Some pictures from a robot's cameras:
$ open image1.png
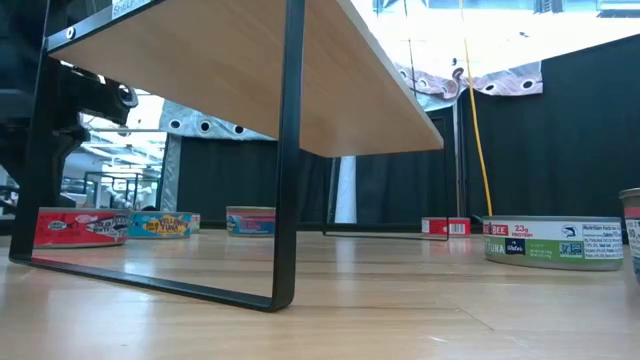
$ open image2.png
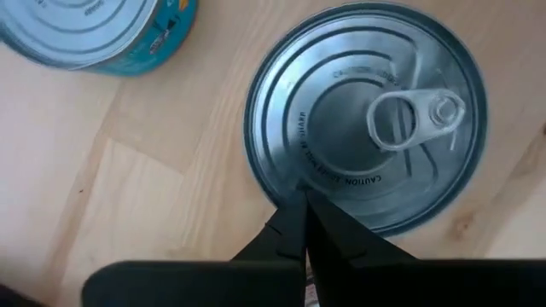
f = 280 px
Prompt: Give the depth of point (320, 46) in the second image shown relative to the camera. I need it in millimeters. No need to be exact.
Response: Approximately 123 millimetres.

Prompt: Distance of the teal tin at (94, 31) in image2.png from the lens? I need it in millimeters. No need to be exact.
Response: About 107 millimetres.

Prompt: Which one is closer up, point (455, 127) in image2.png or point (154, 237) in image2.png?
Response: Point (455, 127) in image2.png is nearer the lens.

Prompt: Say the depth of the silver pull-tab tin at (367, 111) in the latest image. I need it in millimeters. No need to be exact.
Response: 125 millimetres, roughly.

